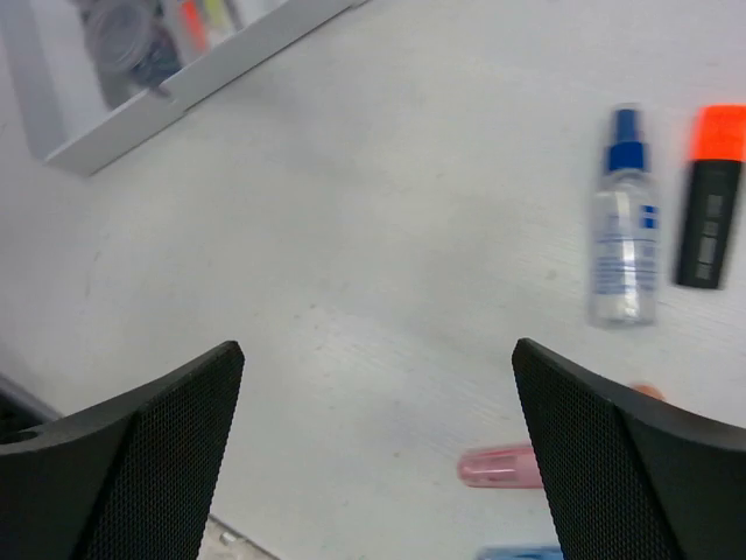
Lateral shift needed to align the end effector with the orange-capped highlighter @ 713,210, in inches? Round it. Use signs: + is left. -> -7
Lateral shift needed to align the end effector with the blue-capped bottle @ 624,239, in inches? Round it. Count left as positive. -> -6
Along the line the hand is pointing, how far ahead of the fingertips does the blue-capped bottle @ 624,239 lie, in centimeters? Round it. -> 11
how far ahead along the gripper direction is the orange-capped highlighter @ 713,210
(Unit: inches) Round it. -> 5
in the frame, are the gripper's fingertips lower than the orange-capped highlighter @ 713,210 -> yes
